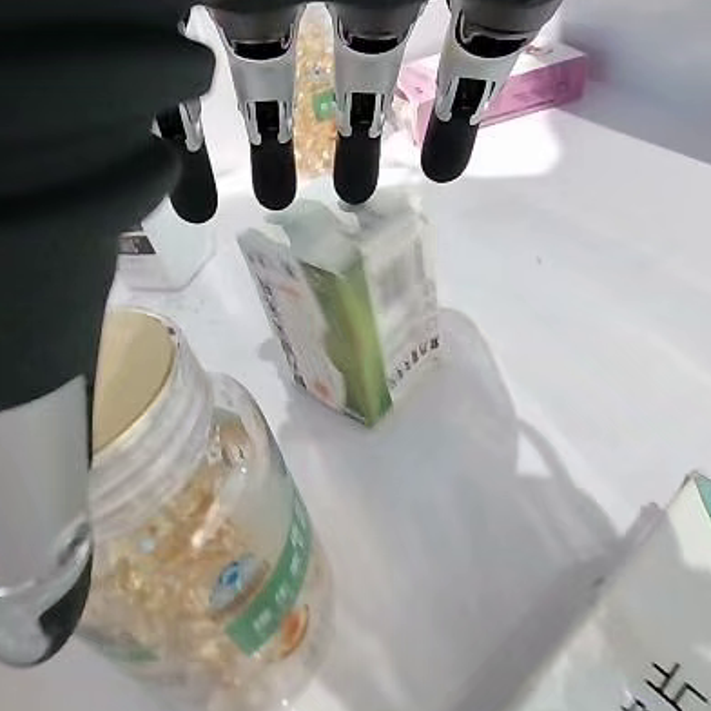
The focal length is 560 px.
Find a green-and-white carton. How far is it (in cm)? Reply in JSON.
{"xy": [345, 285], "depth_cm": 15.4}
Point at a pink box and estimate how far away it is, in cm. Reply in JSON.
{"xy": [546, 78], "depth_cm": 33.9}
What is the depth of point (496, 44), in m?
0.124
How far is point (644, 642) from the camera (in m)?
0.101
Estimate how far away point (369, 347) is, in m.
0.171
